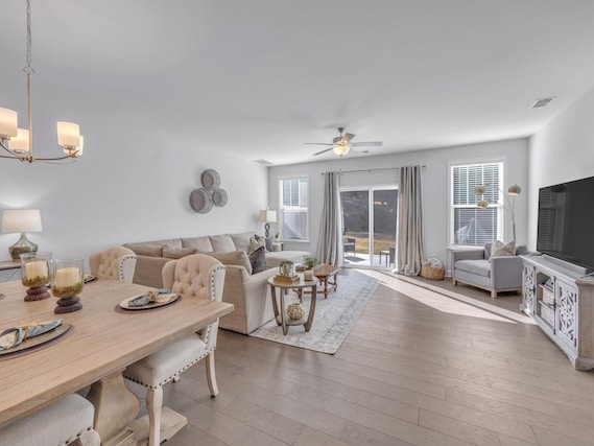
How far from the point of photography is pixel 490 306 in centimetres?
371

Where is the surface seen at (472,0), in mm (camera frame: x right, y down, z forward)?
(1151, -1460, 1732)

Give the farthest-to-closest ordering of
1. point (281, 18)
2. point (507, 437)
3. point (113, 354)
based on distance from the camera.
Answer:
point (281, 18) > point (507, 437) > point (113, 354)

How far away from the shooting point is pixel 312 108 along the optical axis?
344 cm

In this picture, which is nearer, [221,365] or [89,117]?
[221,365]

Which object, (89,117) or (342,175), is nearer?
(89,117)

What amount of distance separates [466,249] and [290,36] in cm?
491

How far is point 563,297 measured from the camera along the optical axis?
2478mm

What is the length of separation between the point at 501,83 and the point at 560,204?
4.77 feet

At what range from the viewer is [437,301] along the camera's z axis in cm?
397

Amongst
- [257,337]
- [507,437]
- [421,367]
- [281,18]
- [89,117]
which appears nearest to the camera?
[507,437]

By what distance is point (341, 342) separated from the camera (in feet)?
9.02

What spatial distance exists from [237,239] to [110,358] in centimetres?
495

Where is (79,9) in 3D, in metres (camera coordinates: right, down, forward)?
(-1.46, -1.44, 1.81)

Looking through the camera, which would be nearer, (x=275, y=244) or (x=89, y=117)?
(x=89, y=117)

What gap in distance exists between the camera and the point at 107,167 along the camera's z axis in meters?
3.89

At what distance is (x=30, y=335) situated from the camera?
119cm

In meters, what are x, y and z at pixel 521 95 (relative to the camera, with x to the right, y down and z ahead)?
(2.65, -1.51, 3.12)

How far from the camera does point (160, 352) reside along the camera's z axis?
159 centimetres

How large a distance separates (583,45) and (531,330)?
2796 millimetres

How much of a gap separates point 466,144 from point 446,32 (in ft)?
12.9

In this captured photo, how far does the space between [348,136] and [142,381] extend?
360 centimetres

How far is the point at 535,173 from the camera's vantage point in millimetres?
4484
